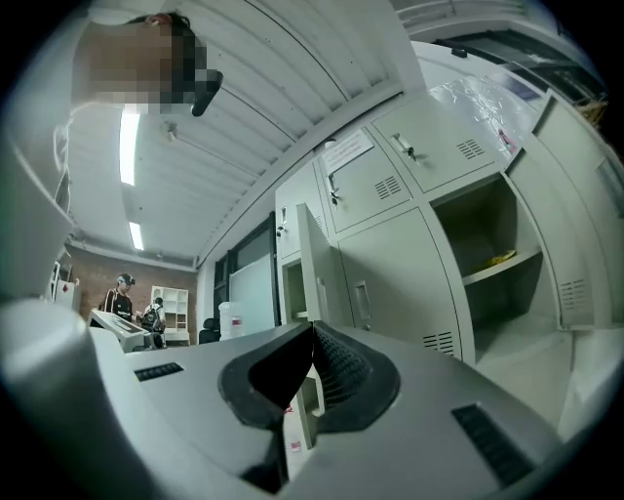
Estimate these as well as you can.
Not the pixel distance, the real one: how far is the surface at <192, 237> from the surface at <437, 207>? No need to be exact. Tell me briefly. 393 cm
Which of the surface at <239, 261> and the surface at <409, 229> is the camera farther from? Tell me briefly. the surface at <239, 261>
In this picture, how far from the camera is the surface at <253, 148>? No need to be exact. Tell me briefly. Close to 145 cm.
Which one's further back, the surface at <437, 207> or the surface at <192, 237>? Answer in a sentence. The surface at <192, 237> is further away.
Find the depth of the surface at <315, 229>. No need to be exact. Answer in a sentence. It's 29 cm away.
